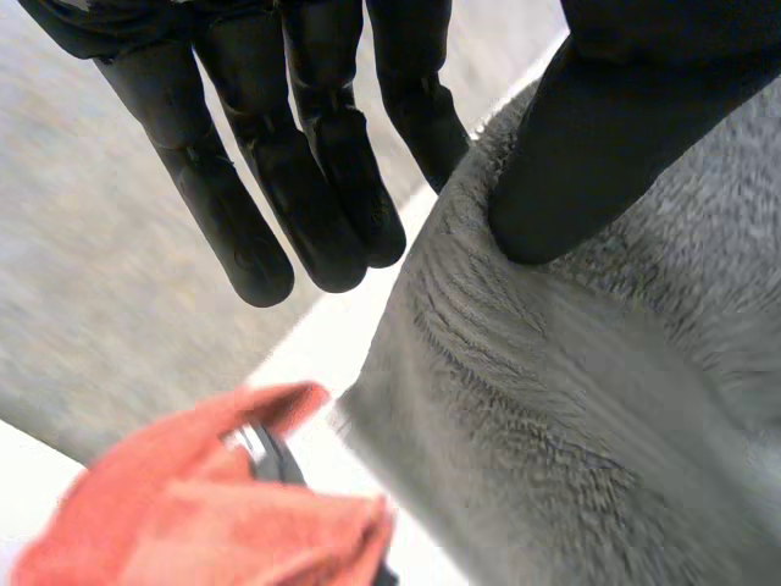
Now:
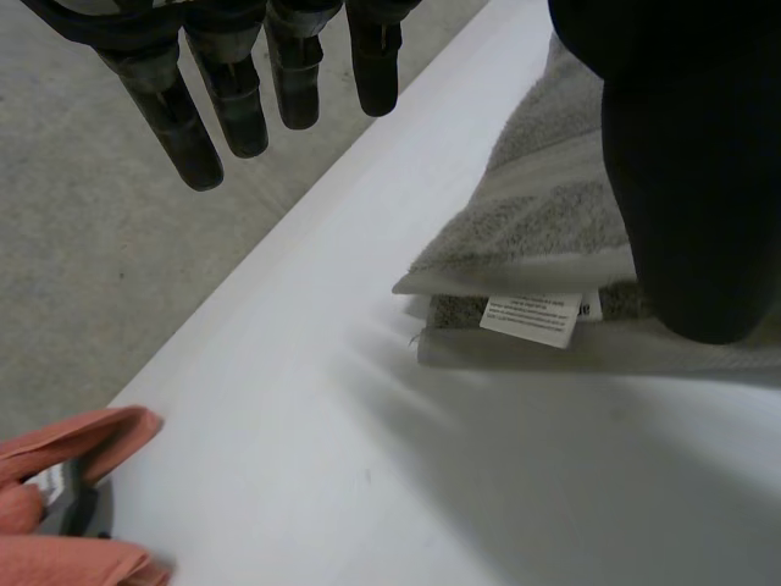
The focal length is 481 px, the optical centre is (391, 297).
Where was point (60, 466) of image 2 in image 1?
[251, 428]
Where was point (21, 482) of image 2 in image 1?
[221, 439]
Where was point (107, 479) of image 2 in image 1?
[282, 444]
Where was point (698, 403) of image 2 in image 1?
out of view
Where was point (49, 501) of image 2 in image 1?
[254, 457]
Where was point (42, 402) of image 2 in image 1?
[194, 376]
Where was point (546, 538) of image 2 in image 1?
out of view
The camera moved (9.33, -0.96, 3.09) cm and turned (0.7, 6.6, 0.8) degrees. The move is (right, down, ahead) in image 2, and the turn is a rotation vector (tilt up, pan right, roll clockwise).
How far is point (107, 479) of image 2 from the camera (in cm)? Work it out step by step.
Match in image 1: (282, 444)
Lens distortion: small
Without the rotation = (282, 444) rotated by (-0.7, -6.6, -0.8) degrees = (224, 457)
Shift in x = 224 - 107 = 117 px
Pixels from centre = 224 - 391 = -167 px
Depth = (focal length * move right - pixels from centre * move ahead) / shift = (481 * 9.33 - (-167) * 3.09) / 117 = (4487.73 - (-516.03)) / 117 = 5003.76 / 117 = 42.8 cm
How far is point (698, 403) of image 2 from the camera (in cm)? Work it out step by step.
Match in image 1: out of view, so can't triangulate
Depth: about 14.9 cm
